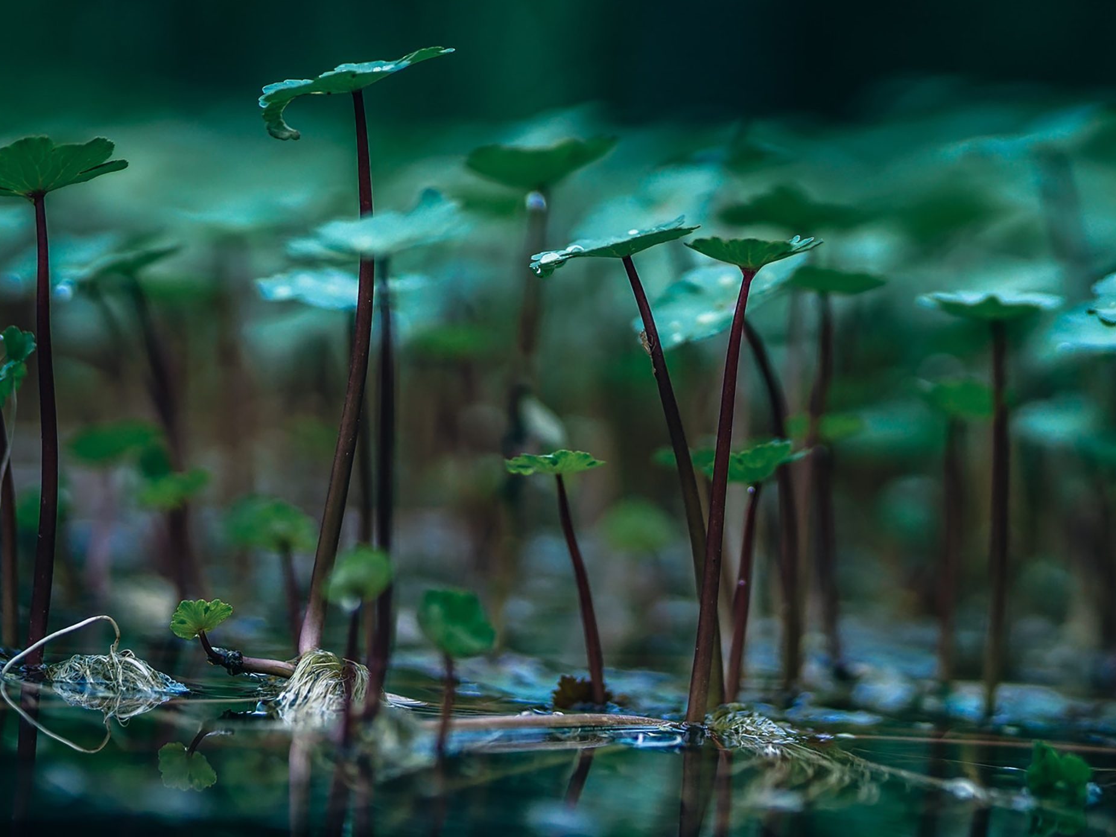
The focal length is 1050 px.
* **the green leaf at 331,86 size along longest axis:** 1.5 inches.
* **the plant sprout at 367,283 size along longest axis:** 4.7 inches.
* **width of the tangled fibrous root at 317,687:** 0.7 inches.
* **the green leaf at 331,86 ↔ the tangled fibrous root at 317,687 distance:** 4.6 inches.
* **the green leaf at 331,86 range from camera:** 8.0 inches.
